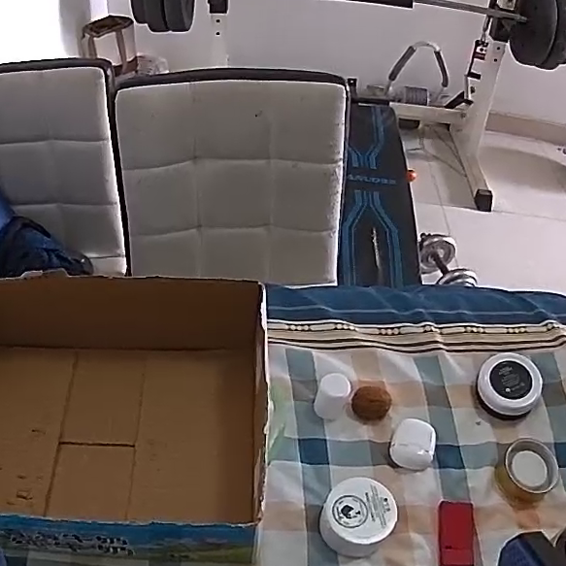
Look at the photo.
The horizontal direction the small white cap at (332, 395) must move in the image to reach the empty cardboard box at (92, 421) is left.
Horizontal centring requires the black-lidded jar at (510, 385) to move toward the left.
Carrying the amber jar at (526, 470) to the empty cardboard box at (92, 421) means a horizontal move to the left in the frame.
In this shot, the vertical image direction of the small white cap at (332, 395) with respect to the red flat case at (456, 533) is up.
